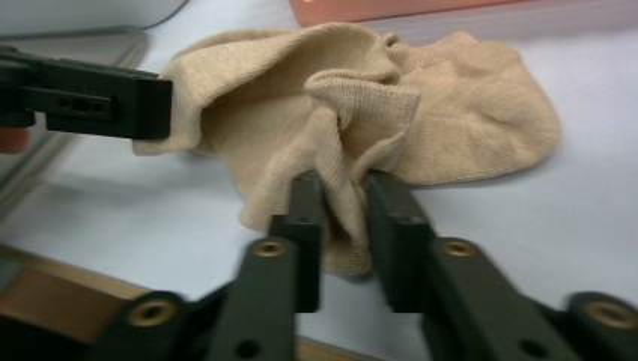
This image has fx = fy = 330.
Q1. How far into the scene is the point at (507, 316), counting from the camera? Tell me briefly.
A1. Estimated at 5.0 cm.

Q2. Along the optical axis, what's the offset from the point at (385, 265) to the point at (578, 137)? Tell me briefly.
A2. I'd say 3.4 cm.

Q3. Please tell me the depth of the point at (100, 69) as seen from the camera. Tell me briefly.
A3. 11.6 cm, roughly.

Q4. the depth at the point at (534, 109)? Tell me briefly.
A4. The depth is 10.7 cm.

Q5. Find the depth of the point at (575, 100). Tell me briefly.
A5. Around 11.8 cm.

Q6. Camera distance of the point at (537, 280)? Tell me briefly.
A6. Depth: 8.9 cm.

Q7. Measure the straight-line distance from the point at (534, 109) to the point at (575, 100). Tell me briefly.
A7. About 2.6 cm.

